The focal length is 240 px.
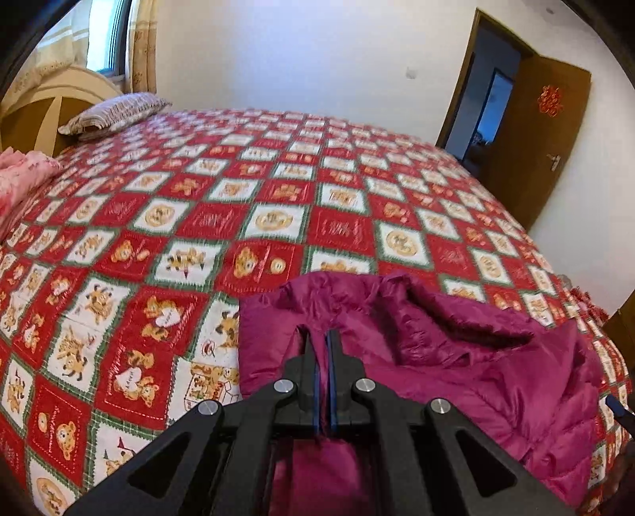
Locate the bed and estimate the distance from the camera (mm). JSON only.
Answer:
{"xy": [198, 206], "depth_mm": 353}

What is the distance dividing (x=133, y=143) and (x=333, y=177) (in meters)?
0.701

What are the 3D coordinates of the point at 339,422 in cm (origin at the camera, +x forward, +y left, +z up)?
(6.4, -0.6, -4.5)

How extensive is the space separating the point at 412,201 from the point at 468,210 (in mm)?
186

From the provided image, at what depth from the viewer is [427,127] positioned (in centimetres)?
177.0

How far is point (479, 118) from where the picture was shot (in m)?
2.813

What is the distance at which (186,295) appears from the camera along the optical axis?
23.9 centimetres

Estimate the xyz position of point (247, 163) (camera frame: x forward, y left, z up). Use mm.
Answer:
(483, 158, 241)

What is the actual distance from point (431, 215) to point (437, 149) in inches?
31.50

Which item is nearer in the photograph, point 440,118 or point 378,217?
point 378,217

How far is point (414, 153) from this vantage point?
796mm

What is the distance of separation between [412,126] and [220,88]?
66.13 inches

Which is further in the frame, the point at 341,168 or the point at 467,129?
the point at 467,129

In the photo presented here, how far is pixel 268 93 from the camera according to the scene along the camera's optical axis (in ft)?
5.085

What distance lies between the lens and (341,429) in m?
0.064

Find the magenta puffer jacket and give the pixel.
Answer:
[456,357]

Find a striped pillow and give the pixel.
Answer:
(115, 114)

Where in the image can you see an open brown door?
[535, 158]

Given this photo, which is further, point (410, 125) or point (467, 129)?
point (467, 129)

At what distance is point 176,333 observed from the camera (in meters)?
0.205

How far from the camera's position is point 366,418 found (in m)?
0.065
